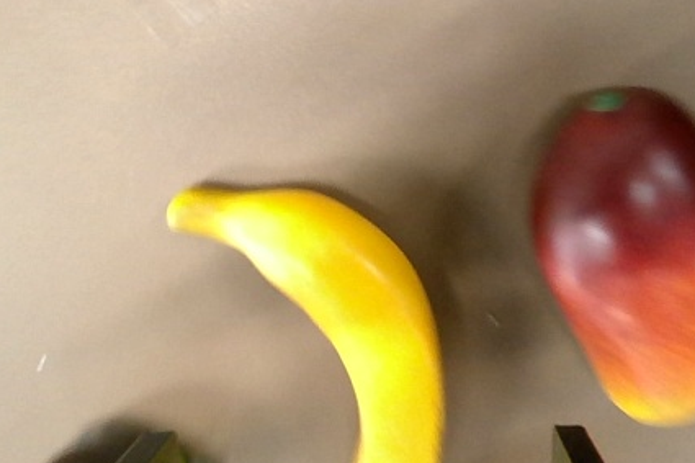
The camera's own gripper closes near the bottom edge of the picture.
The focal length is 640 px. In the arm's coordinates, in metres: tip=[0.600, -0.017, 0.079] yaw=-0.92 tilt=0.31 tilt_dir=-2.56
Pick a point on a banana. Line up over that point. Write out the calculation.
Banana: pixel (373, 360)
Spot straight below the gripper: (382, 318)
Offset right in the picture ~ -0.004 m
Offset up in the picture ~ -0.016 m
Picture right, in the arm's axes = (cos(yaw), sin(yaw)) = (cos(-0.92), sin(-0.92)) = (0.606, -0.796)
Picture up, in the arm's axes = (-sin(yaw), cos(yaw)) = (0.796, 0.606)
Move = offset right * picture right + offset up * picture up = -0.004 * (0.606, -0.796) + (-0.016) * (0.796, 0.606) = (-0.015, -0.007) m
New position = tip + move = (0.600, -0.017) + (-0.015, -0.007) = (0.585, -0.024) m
Distance to move = sqrt((-0.015)**2 + (-0.007)**2) = 0.017 m
Already lined up (within 0.02 m)? 0.017 < 0.02, so yes
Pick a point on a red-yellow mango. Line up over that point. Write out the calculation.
Red-yellow mango: pixel (643, 254)
Spot straight below the gripper: (382, 318)
Offset right in the picture ~ 0.077 m
Offset up in the picture ~ 0.035 m
Picture right, in the arm's axes = (cos(yaw), sin(yaw)) = (cos(-0.92), sin(-0.92)) = (0.606, -0.796)
Picture up, in the arm's axes = (-sin(yaw), cos(yaw)) = (0.796, 0.606)
Move = offset right * picture right + offset up * picture up = 0.077 * (0.606, -0.796) + 0.035 * (0.796, 0.606) = (0.075, -0.040) m
New position = tip + move = (0.600, -0.017) + (0.075, -0.040) = (0.675, -0.057) m
Distance to move = sqrt(0.075**2 + (-0.040)**2) = 0.085 m
Already lined up (within 0.02 m)? 0.085 >= 0.02, so no
